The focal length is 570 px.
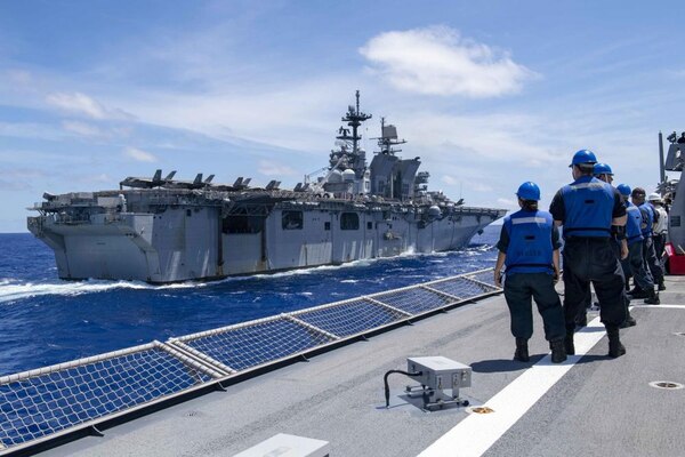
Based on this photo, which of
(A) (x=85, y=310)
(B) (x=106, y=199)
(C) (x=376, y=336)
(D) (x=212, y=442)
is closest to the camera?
(D) (x=212, y=442)

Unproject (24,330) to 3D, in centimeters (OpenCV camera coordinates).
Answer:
(-983, 316, 1769)

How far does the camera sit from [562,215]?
15.4 ft

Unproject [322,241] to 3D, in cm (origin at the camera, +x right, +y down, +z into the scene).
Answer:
(-138, 90, 3941)

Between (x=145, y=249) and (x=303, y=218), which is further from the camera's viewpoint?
(x=303, y=218)

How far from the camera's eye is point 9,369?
1296 centimetres

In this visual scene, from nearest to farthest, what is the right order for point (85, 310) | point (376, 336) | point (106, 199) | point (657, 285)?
point (376, 336)
point (657, 285)
point (85, 310)
point (106, 199)

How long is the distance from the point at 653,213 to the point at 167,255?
991 inches

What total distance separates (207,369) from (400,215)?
44.5m

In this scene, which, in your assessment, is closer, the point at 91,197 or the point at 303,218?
the point at 91,197

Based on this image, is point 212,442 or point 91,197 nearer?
point 212,442

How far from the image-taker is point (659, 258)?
9008mm

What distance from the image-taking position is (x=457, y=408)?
11.2ft

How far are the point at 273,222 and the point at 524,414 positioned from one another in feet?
106

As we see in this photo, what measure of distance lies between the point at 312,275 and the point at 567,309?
2957 centimetres

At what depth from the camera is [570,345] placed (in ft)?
15.8

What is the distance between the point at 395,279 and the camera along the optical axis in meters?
31.5

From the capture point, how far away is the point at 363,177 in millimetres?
48531

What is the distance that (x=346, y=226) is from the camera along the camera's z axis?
42000 millimetres

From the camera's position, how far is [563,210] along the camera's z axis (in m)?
4.69

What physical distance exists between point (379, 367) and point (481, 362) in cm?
82

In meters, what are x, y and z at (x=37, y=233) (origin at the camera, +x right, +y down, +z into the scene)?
(-16.87, 0.28, 31.61)

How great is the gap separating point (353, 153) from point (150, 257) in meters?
24.5
